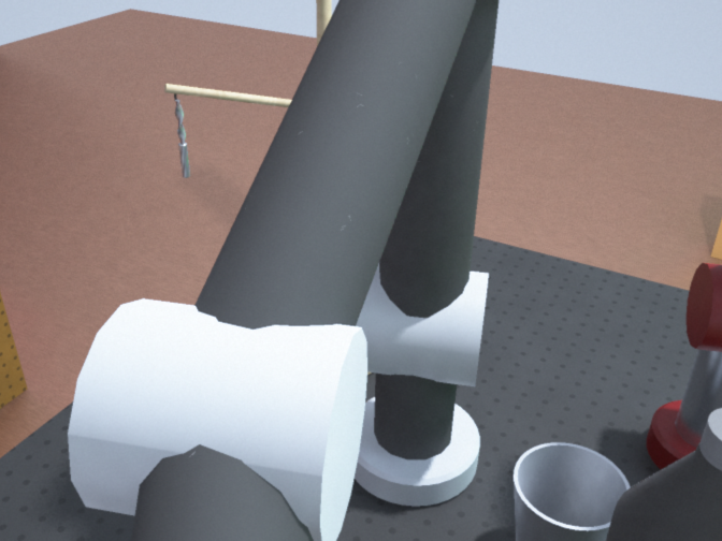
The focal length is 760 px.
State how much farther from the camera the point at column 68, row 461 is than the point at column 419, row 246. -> 6.2in
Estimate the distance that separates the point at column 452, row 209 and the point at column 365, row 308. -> 4.6in
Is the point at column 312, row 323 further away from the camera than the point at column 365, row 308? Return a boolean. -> False
